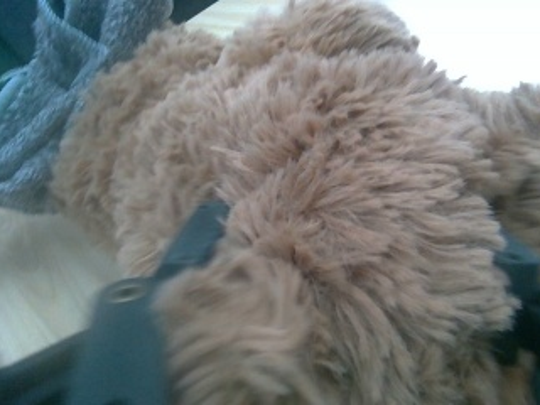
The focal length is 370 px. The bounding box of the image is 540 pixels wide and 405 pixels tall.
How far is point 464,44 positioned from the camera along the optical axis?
0.947 ft

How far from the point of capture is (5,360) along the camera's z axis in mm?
228

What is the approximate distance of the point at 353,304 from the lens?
0.222ft

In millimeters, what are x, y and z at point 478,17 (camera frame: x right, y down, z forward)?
(185, -164, 309)

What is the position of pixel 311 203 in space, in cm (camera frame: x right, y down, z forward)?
(0.9, 0.0, 7.7)

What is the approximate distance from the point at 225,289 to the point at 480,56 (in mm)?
295

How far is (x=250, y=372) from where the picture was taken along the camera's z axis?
0.202 feet

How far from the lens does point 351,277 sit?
0.070 meters

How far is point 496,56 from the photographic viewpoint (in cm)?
26.4

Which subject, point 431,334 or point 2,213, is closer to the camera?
point 431,334

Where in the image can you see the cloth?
(34, 102)

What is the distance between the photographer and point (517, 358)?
0.068m

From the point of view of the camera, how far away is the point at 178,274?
0.238 ft

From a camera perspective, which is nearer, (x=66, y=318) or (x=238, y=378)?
(x=238, y=378)

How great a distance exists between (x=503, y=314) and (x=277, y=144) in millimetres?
58

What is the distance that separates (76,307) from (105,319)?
20.2 cm
